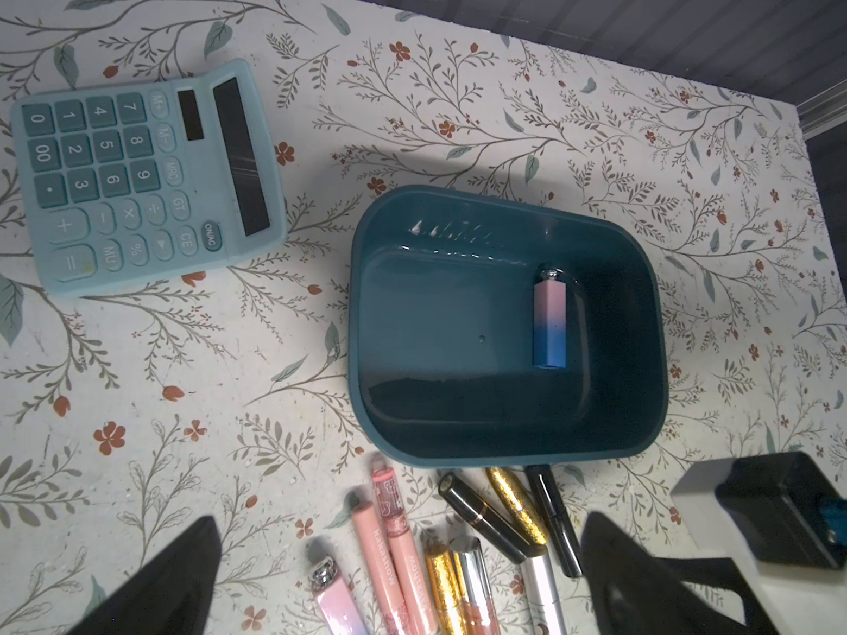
Prompt: How much distance lies between the pink-to-blue lipstick seen at (551, 297) and the calculator seen at (150, 182), point to point? Reply in plain English.
Response: The segment joining the pink-to-blue lipstick seen at (551, 297) and the calculator seen at (150, 182) has a length of 0.298 metres.

Prompt: How broad is the calculator seen at (150, 182)? Reply in plain English.
Response: From the image, the width of the calculator seen at (150, 182) is estimated at 0.146 metres.

Prompt: Could you figure out which of the pink-to-blue lipstick seen at (551, 297) and the calculator seen at (150, 182) is farther away? Reply in plain English.
Response: Of the pink-to-blue lipstick seen at (551, 297) and the calculator seen at (150, 182), the one sitting further away is the pink-to-blue lipstick.

